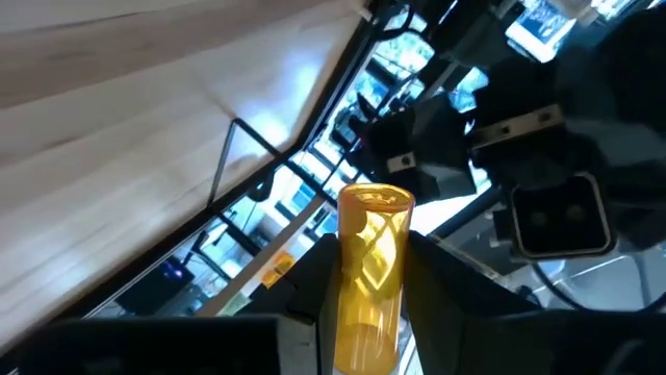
Of the point at x=355, y=29 and the point at x=50, y=39, nearest the camera position is the point at x=50, y=39.
Seen from the camera, the point at x=96, y=313 lies at a depth of 41.0 centimetres.
The point at x=76, y=57 sits deeper in the scene than the point at x=564, y=77, by 2.5 centimetres.
Between the point at x=29, y=122 and the point at x=293, y=102, the distance is 37.0 centimetres.
